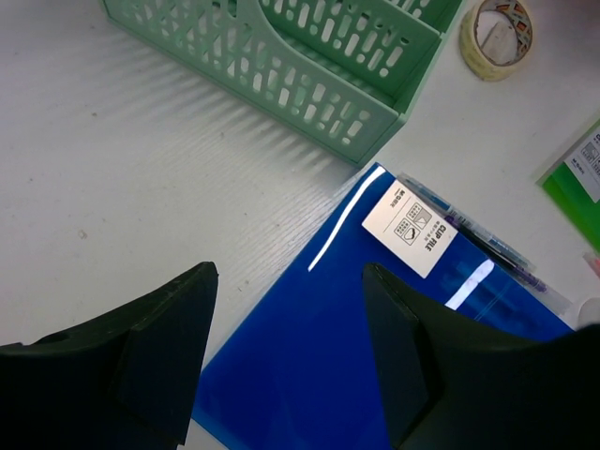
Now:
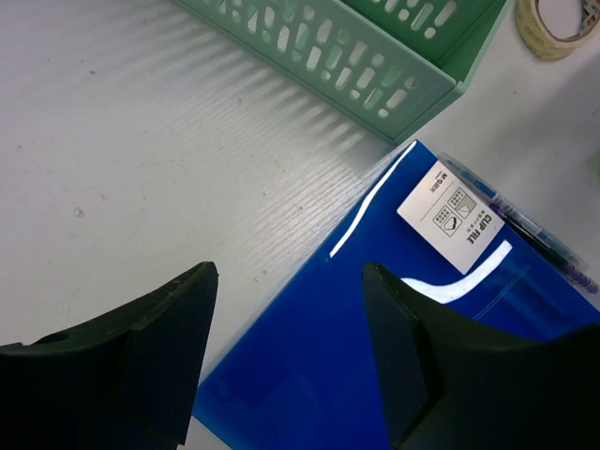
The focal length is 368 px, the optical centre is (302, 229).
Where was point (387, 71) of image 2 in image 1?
[344, 107]
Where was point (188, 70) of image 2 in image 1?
[177, 110]
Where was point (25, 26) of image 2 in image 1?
[37, 78]
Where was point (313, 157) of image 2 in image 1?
[288, 181]
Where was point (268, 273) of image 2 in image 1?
[250, 283]
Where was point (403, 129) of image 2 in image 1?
[364, 154]
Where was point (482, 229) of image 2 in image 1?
[438, 237]
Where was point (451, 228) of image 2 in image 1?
[410, 237]
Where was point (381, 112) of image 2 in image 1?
[344, 139]
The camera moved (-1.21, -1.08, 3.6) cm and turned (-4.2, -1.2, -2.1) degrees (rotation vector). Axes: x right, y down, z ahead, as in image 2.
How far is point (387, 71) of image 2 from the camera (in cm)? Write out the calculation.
Same point in image 1: (344, 107)
Lens distortion: small
With the camera's turn undone = (344, 107) rotated by (4.2, 1.2, 2.1) degrees = (358, 78)
Shift in x = 358 - 387 = -29 px
Pixels from centre = 358 - 302 = 56 px
Depth = (focal length * move right - pixels from centre * move ahead) / shift = (368 * (-1.21) - 56 * 3.6) / (-29) = (-445.28 - 201.6) / (-29) = -646.88 / (-29) = 22.3 cm
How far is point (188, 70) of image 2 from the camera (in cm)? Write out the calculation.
Same point in image 1: (177, 110)
Lens distortion: small
With the camera's turn undone = (177, 110) rotated by (4.2, 1.2, 2.1) degrees = (187, 76)
Shift in y = 76 - 70 = 6 px, too small to triangulate
Depth ≈ 26.0 cm
